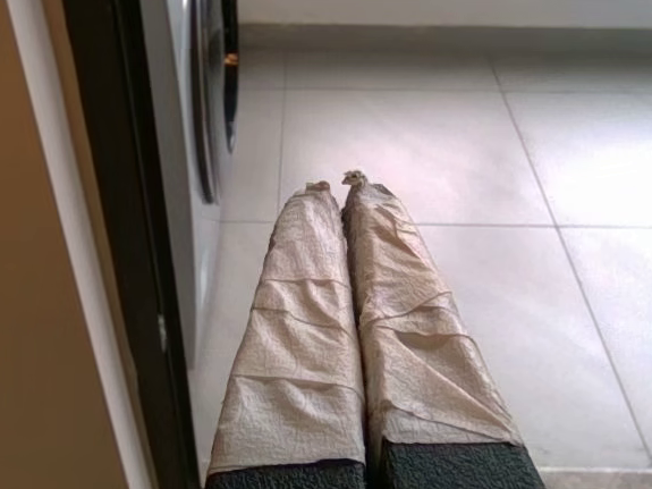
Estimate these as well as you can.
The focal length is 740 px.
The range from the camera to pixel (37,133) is 51.1 cm.
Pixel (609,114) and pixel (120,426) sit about 168.6 cm from each other.
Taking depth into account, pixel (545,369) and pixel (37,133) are 110.1 cm apart.
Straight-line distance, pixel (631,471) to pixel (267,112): 126.5 cm.
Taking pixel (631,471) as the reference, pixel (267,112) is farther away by 82.2 cm.
